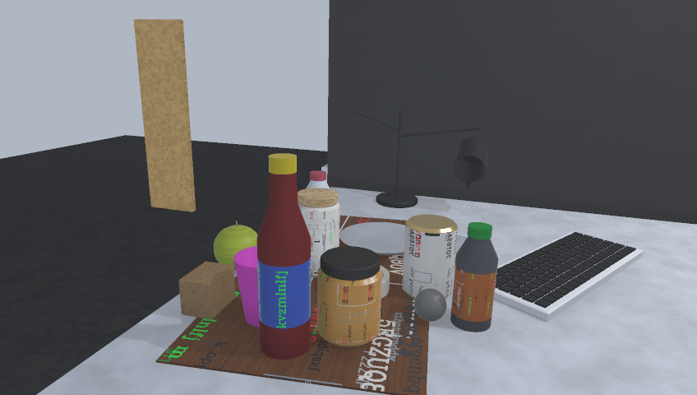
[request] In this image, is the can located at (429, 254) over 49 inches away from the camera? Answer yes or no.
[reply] No.
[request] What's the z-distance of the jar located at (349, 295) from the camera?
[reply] ~22 inches.
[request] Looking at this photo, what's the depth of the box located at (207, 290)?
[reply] ~24 inches.
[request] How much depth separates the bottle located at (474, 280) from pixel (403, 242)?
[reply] ~12 inches.
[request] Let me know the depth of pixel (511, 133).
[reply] ~45 inches.
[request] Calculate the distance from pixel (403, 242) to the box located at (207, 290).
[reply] ~16 inches.
